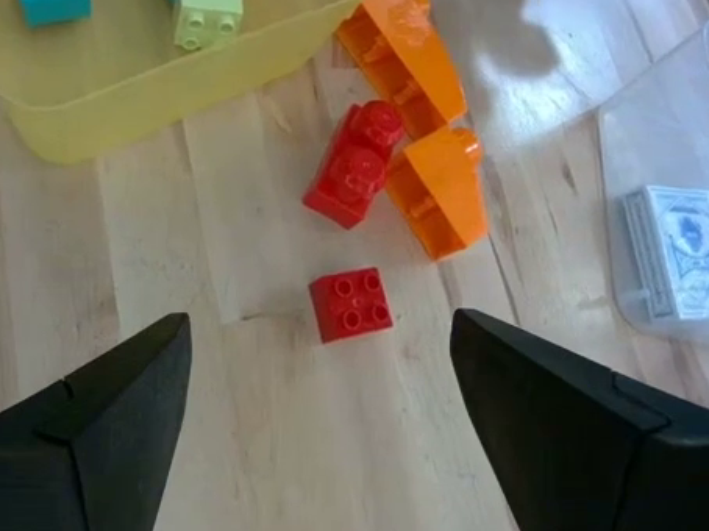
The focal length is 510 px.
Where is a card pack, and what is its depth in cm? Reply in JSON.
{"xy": [691, 249], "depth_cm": 33.3}
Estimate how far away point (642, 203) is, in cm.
33.8
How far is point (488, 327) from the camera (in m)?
0.094
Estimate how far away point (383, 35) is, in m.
0.291
